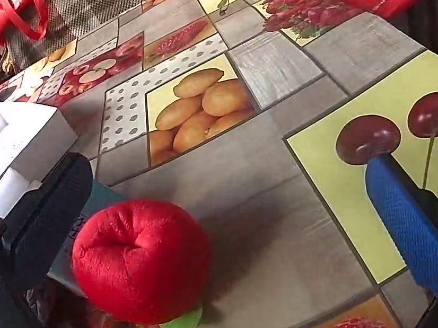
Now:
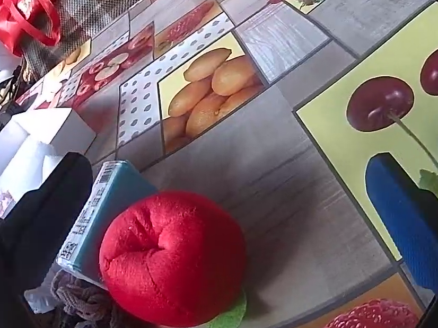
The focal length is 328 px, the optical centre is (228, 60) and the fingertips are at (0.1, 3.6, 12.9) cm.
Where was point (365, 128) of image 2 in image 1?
[353, 161]
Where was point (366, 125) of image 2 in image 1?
[354, 159]
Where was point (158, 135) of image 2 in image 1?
[144, 146]
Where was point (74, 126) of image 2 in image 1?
[58, 125]
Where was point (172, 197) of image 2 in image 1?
[155, 204]
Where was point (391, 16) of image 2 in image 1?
[383, 59]
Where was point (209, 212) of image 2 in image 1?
[191, 224]
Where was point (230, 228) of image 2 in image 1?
[212, 242]
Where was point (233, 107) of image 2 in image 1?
[223, 128]
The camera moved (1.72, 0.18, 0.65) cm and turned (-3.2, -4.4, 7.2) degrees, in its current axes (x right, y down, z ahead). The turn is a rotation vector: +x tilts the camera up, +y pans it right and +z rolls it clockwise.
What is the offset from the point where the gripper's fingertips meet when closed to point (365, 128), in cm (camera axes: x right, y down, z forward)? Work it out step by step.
Match in image 1: (353, 161)
Lens distortion: significant, but it mostly cancels in the depth
Corrected for the turn = (353, 161) rotated by (3.2, 4.4, -7.2) degrees = (392, 126)
Disparity in x = 392 − 365 = 27 px
Pixels from centre = 392 − 228 = 164 px
Depth = (focal length × move right − pixels from centre × move ahead) / disparity = (328 × 1.72 − 164 × 0.65) / 27 = (564.16 − 106.6) / 27 = 457.56 / 27 = 16.9 cm
Right of the camera ≈ 7.6 cm
Down from the camera ≈ 3.8 cm
From the fingertips = (right, down, depth) − fingertips = (7.6, 3.8, 16.9) − (0.1, 3.6, 12.9) = (7.5, 0.2, 4.0) cm
Between the fingers? no
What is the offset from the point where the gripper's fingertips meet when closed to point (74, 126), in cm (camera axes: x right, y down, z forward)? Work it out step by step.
Match in image 1: (58, 125)
Lens distortion: too large to triangulate
Depth ≈ 31.9 cm
Right of the camera ≈ -16.5 cm
Down from the camera ≈ 7.1 cm
From the fingertips = (right, down, depth) − fingertips = (-16.5, 7.1, 31.9) − (0.1, 3.6, 12.9) = (-16.6, 3.5, 19.0) cm
Between the fingers? no
